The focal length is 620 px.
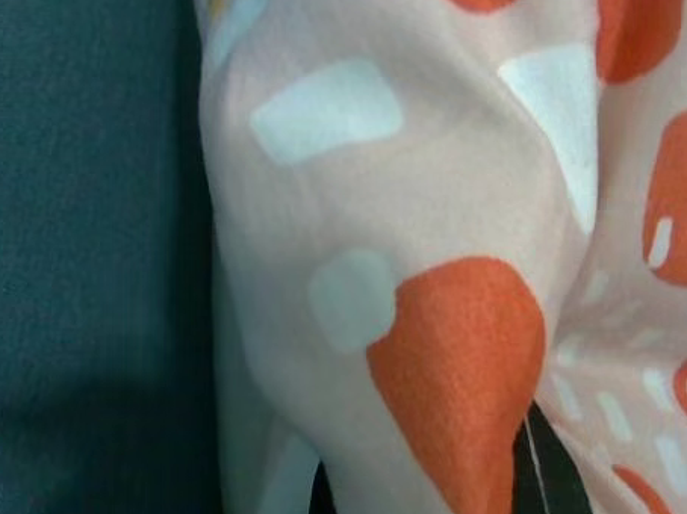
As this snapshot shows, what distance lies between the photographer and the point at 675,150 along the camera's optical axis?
0.307ft

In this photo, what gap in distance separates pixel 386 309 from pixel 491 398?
0.01m

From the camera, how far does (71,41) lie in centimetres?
27.0

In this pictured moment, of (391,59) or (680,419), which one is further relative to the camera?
(680,419)

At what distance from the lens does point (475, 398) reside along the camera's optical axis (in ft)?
0.20

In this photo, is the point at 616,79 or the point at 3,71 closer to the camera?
the point at 616,79

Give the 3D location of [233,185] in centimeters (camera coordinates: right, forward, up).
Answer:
(-1.3, 7.5, 0.9)

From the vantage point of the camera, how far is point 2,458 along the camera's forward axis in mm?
206

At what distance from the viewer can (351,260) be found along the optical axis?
0.07 metres

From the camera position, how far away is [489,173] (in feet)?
0.22

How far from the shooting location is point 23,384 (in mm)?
219

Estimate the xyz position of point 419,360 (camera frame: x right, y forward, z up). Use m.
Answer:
(0.008, 0.062, -0.010)

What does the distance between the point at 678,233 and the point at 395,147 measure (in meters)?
0.05

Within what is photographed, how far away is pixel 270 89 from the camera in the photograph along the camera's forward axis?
76 millimetres

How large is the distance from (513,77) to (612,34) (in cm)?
3.0

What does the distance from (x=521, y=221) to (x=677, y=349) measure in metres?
0.06

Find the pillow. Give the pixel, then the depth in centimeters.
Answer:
[453,352], 6.1 centimeters

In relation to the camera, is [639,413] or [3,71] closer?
[639,413]
